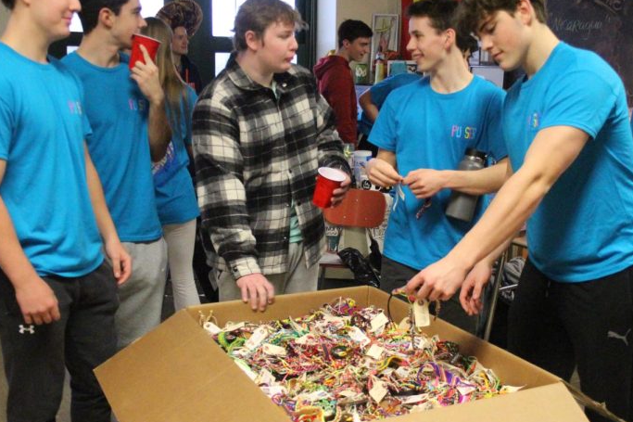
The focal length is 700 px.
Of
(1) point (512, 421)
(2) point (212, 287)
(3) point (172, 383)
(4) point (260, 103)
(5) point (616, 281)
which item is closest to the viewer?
(1) point (512, 421)

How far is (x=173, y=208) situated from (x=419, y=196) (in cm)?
101

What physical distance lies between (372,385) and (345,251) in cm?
222

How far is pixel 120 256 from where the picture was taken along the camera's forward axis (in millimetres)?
2023

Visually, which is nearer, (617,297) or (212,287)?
(617,297)

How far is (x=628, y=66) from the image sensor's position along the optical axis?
14.6 ft

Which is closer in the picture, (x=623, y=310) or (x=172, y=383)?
(x=172, y=383)

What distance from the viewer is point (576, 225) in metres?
1.58

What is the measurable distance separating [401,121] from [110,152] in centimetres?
89

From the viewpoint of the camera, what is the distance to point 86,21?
211 centimetres

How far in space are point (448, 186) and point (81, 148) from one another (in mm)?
971

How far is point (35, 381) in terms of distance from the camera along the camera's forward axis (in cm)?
174

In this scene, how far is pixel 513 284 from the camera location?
9.89 feet

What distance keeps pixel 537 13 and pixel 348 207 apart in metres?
1.41

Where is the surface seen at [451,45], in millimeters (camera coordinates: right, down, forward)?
(399, -486, 2037)

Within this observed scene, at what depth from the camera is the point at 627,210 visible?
157 cm

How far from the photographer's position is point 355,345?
1.53 metres

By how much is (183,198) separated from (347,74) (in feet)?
8.81

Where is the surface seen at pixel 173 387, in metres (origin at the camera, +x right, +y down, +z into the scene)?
(-0.27, 0.33, 1.32)

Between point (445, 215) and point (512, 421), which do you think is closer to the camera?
point (512, 421)

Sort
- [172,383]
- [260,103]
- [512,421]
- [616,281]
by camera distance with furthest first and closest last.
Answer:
1. [260,103]
2. [616,281]
3. [172,383]
4. [512,421]

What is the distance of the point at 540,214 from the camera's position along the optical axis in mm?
1665

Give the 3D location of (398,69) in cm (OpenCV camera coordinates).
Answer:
(71, -123, 602)
